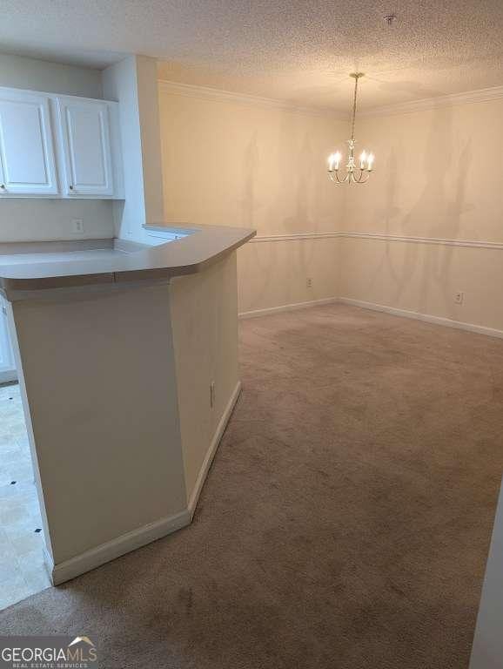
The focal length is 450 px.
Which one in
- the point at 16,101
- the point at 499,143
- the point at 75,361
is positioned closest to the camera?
the point at 75,361

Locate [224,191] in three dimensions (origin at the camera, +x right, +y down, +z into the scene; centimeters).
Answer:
(-29, -154, 485)

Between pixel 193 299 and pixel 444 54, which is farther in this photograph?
pixel 444 54

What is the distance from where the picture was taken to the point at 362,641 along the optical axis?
1.44 metres

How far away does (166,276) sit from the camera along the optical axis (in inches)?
58.9

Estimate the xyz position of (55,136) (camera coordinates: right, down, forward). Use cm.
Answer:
(-148, -149, 340)

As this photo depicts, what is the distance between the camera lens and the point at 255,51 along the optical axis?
3211 millimetres

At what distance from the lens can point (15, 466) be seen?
240 cm

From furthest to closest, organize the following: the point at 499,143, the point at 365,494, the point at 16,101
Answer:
the point at 499,143
the point at 16,101
the point at 365,494

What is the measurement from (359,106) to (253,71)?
6.59 feet

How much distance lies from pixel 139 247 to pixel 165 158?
1.17 metres

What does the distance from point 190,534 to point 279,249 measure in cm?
409

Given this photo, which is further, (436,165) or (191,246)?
(436,165)

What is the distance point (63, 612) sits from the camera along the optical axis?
1528mm

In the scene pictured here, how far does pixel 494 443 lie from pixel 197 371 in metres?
1.80

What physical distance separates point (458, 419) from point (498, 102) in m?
3.25

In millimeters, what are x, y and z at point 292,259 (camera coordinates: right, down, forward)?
(518, -944, 5652)

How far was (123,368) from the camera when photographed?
162 cm

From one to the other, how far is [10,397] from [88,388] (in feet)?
6.69

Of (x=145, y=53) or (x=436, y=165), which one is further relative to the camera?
(x=436, y=165)

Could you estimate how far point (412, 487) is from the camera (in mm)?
2230

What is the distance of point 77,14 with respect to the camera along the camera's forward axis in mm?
2547

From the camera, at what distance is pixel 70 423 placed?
1.54 meters
